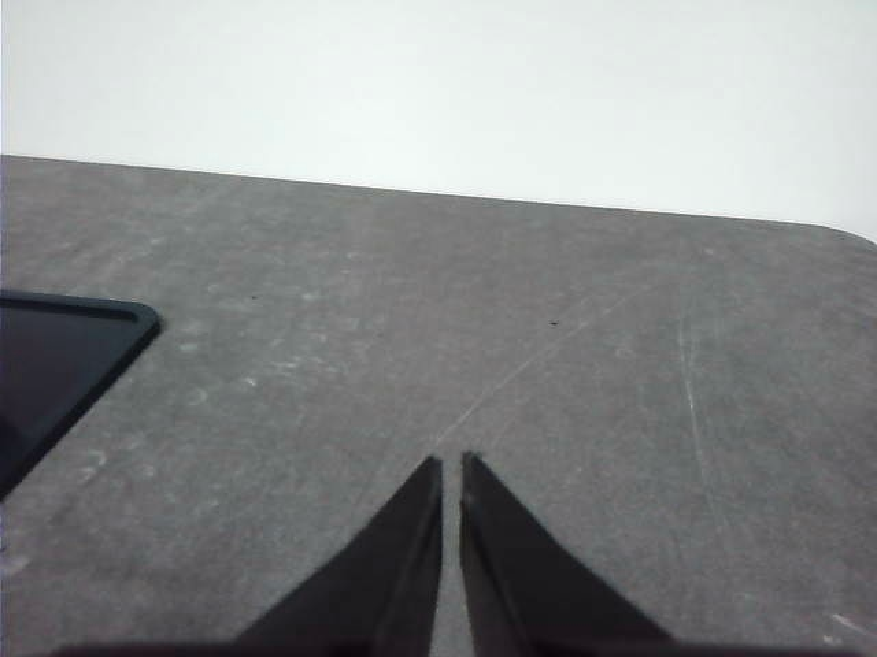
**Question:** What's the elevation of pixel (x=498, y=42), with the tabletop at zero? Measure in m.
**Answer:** Measured up from the tabletop, pixel (x=498, y=42) is at 0.163 metres.

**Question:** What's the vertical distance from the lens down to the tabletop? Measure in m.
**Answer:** The camera is 0.223 metres above the tabletop.

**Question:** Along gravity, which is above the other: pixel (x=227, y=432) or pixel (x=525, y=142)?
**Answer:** Of pixel (x=227, y=432) and pixel (x=525, y=142), pixel (x=525, y=142) is higher.

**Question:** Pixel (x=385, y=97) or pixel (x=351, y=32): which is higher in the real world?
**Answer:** The one that's higher is pixel (x=351, y=32).

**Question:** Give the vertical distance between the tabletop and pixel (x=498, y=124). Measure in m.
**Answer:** Measured up from the tabletop, pixel (x=498, y=124) is at 0.085 metres.

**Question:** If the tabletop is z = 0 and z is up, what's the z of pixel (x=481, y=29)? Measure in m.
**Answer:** Measured up from the tabletop, pixel (x=481, y=29) is at 0.173 metres.

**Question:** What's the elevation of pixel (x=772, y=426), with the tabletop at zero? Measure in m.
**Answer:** Measured up from the tabletop, pixel (x=772, y=426) is at 0.000 metres.

